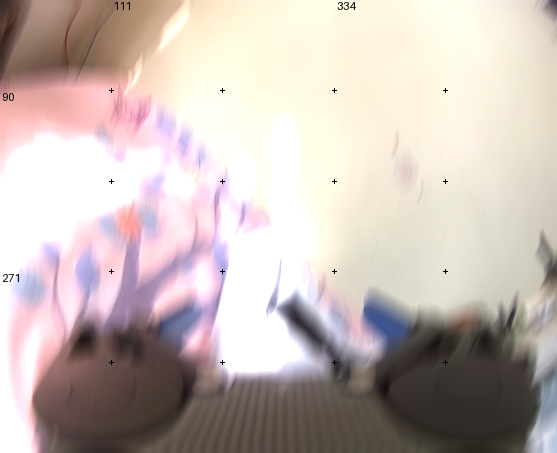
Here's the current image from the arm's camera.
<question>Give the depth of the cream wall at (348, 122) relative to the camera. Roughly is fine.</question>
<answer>304 mm</answer>
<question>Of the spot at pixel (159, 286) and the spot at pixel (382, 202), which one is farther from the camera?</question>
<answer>the spot at pixel (382, 202)</answer>
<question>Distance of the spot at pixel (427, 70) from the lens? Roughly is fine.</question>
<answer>253 mm</answer>
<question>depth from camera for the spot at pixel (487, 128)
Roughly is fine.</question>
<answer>272 mm</answer>
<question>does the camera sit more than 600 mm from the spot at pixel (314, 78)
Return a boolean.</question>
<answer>false</answer>
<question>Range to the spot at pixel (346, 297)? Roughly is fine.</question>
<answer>427 mm</answer>
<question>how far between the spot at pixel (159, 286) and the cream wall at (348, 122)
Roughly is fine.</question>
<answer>286 mm</answer>
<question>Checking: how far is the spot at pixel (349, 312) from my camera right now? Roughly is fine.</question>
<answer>427 mm</answer>
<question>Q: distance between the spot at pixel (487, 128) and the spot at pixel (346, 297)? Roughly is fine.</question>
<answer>365 mm</answer>
